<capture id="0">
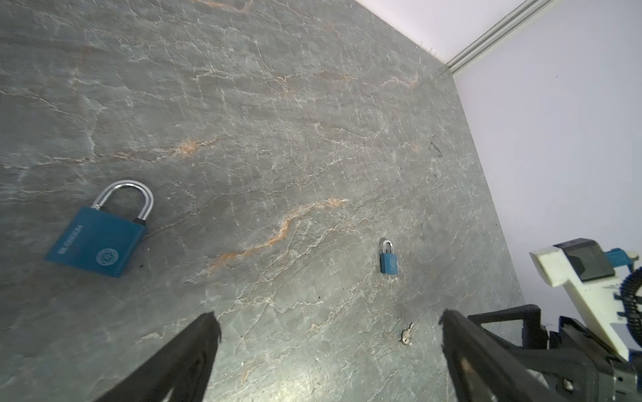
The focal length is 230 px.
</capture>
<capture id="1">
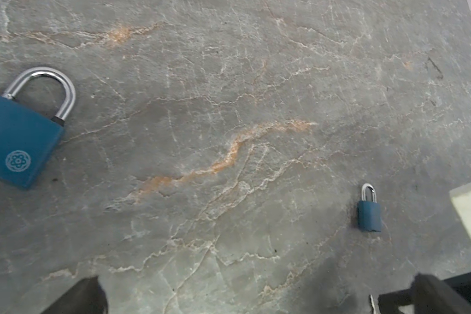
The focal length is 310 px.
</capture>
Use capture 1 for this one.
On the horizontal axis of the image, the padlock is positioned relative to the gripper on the left.
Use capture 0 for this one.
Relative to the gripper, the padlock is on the left.
